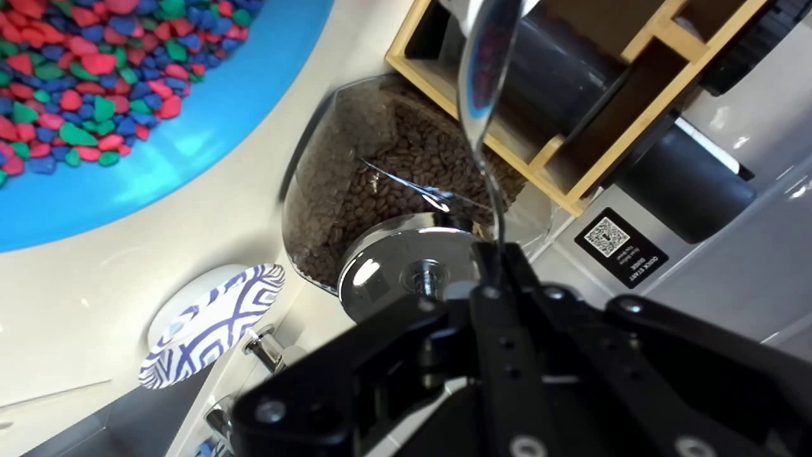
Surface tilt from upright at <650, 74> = 26°
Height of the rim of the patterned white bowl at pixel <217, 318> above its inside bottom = 1 inch
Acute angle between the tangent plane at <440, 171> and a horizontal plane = 77°
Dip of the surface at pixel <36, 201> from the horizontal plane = 66°
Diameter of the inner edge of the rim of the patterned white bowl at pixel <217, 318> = 5 inches
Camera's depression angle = 11°
